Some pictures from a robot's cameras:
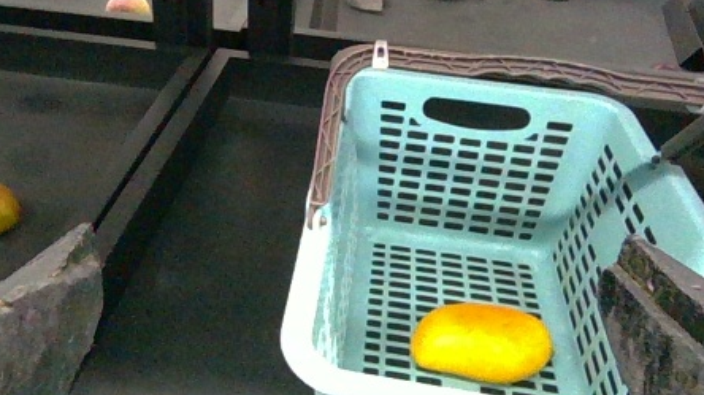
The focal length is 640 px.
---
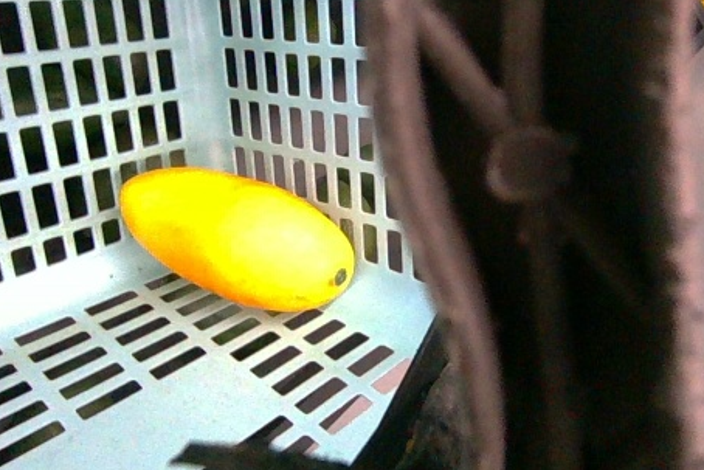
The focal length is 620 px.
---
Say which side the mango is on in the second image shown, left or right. left
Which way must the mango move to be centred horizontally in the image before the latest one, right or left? left
